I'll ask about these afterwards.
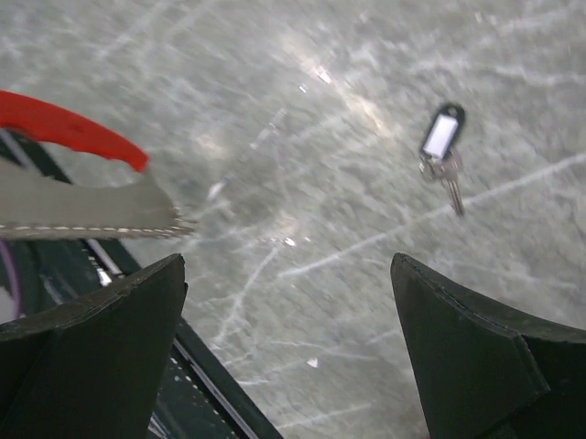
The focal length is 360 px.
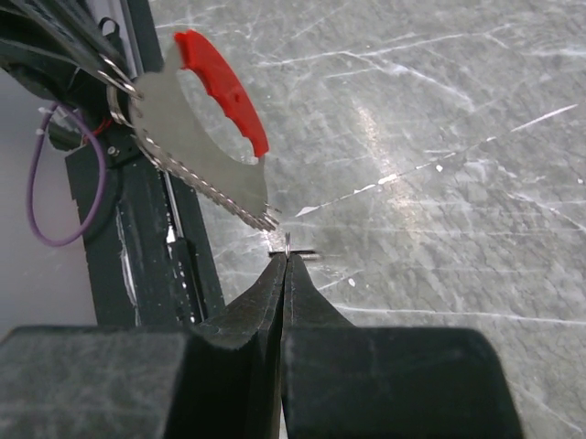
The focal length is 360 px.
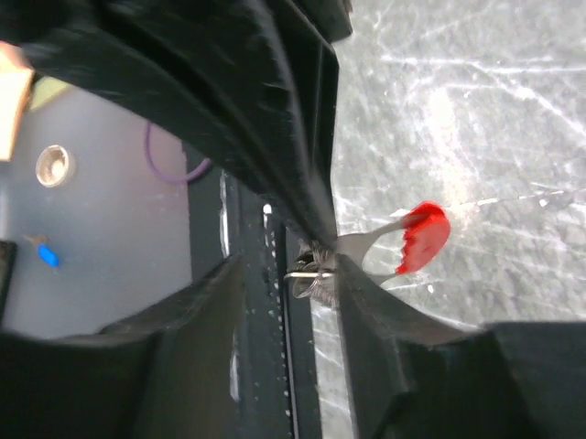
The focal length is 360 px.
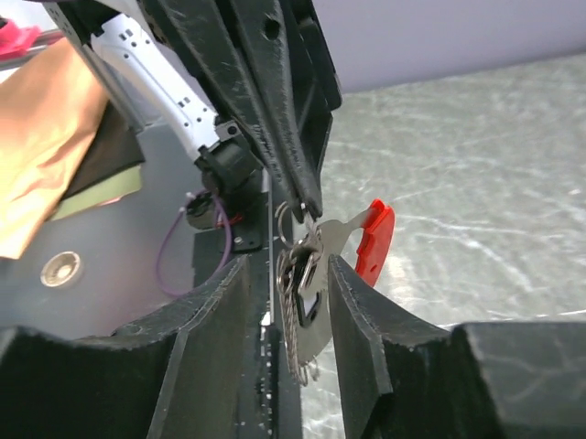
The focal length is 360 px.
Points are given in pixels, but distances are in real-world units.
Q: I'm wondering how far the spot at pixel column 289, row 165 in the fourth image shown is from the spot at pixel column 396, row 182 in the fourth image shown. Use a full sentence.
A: From the spot at pixel column 396, row 182 in the fourth image shown to the spot at pixel column 289, row 165 in the fourth image shown it is 48.2cm.
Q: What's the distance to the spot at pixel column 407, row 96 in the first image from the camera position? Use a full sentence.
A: The camera is separated from the spot at pixel column 407, row 96 in the first image by 28.2cm.
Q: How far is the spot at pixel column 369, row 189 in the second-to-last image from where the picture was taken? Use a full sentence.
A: The distance from the camera to the spot at pixel column 369, row 189 in the second-to-last image is 41.9cm.
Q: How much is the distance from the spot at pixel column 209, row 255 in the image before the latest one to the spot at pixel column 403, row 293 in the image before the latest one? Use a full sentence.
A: Taking depth into account, the spot at pixel column 209, row 255 in the image before the latest one and the spot at pixel column 403, row 293 in the image before the latest one are 24.2cm apart.
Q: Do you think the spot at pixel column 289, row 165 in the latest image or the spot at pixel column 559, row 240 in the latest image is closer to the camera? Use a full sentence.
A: Of the spot at pixel column 289, row 165 in the latest image and the spot at pixel column 559, row 240 in the latest image, nearest the camera position is the spot at pixel column 289, row 165 in the latest image.
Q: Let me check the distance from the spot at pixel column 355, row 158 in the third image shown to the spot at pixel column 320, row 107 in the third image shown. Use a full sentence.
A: The straight-line distance between the spot at pixel column 355, row 158 in the third image shown and the spot at pixel column 320, row 107 in the third image shown is 29.0cm.
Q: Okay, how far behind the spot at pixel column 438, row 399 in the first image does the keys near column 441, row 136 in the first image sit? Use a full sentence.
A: The extra depth of the keys near column 441, row 136 in the first image over the spot at pixel column 438, row 399 in the first image is 17.1cm.
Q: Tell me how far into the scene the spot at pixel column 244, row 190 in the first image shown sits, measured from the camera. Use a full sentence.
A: As far as I can tell, the spot at pixel column 244, row 190 in the first image shown is 32.7cm from the camera.
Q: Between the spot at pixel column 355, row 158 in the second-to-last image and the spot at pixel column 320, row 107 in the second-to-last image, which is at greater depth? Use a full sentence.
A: Between the spot at pixel column 320, row 107 in the second-to-last image and the spot at pixel column 355, row 158 in the second-to-last image, the one that lies farther from the camera is the spot at pixel column 355, row 158 in the second-to-last image.
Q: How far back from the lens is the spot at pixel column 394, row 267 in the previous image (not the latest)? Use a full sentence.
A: The distance from the camera to the spot at pixel column 394, row 267 in the previous image (not the latest) comes out to 39.5cm.
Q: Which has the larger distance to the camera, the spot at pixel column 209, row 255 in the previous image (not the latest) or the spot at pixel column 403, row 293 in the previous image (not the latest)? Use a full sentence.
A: Comparing the spot at pixel column 209, row 255 in the previous image (not the latest) with the spot at pixel column 403, row 293 in the previous image (not the latest), the object at greater depth is the spot at pixel column 209, row 255 in the previous image (not the latest).
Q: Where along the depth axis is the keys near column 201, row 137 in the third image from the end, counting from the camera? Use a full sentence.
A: The camera depth at the keys near column 201, row 137 in the third image from the end is 20.6cm.
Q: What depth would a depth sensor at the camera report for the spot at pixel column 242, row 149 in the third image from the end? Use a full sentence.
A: The spot at pixel column 242, row 149 in the third image from the end sits 41.7cm from the camera.
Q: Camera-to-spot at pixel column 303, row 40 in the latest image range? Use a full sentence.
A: Relative to the camera, the spot at pixel column 303, row 40 in the latest image sits at a depth of 18.1cm.
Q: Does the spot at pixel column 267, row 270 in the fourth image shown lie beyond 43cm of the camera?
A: yep
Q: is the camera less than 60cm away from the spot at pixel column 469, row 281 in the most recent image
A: yep
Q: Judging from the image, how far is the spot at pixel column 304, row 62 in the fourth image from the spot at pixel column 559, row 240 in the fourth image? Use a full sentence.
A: In the real scene, the spot at pixel column 304, row 62 in the fourth image and the spot at pixel column 559, row 240 in the fourth image are separated by 49.1cm, point to point.
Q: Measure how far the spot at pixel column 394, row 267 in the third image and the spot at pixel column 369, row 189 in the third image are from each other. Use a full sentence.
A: As the crow flies, the spot at pixel column 394, row 267 in the third image to the spot at pixel column 369, row 189 in the third image is 9.3cm.
